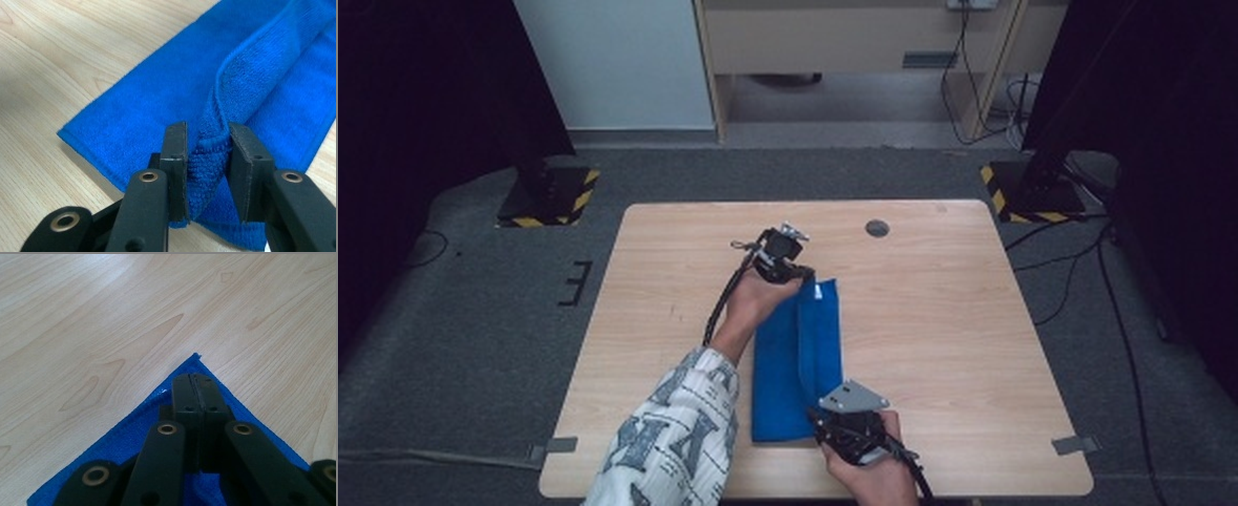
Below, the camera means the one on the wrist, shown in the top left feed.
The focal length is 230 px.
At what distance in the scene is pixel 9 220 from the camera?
5.68 inches

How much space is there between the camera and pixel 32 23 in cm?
25.8

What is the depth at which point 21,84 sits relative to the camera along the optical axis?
0.681ft

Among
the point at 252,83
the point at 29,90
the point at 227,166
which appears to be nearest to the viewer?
the point at 227,166

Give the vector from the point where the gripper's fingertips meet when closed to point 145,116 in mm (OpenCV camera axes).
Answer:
(-34, -13, 54)

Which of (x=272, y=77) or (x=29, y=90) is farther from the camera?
(x=29, y=90)

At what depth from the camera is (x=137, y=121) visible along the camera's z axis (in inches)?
6.44

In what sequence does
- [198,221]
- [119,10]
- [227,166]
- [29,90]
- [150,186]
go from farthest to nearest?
[119,10]
[29,90]
[198,221]
[227,166]
[150,186]

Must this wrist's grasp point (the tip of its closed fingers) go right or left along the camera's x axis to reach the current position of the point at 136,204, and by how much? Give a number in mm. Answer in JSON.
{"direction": "left", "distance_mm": 26}

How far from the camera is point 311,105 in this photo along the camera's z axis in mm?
166

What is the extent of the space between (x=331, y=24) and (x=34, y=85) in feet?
0.932

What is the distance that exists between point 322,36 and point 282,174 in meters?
0.205

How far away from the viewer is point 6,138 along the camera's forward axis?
0.581 feet

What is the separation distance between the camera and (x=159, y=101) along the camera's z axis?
0.563 ft

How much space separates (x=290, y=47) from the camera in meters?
0.165

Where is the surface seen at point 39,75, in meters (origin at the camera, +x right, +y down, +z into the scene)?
(-0.114, -0.045, 0.212)

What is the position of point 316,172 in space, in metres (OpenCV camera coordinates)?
(0.096, 0.030, 0.140)

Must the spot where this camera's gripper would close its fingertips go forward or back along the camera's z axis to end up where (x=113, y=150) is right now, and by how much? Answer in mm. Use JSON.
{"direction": "forward", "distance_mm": 42}

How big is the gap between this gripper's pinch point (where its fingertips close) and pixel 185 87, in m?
0.076

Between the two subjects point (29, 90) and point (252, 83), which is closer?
point (252, 83)

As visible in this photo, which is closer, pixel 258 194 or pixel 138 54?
pixel 258 194

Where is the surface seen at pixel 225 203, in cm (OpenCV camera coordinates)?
(2.9, 3.9, 11.4)

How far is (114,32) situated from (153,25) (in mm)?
41

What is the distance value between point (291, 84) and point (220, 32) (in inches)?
3.19

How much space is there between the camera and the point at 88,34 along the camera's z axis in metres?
0.240

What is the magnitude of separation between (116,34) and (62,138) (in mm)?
129

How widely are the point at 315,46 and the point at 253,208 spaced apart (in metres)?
0.193
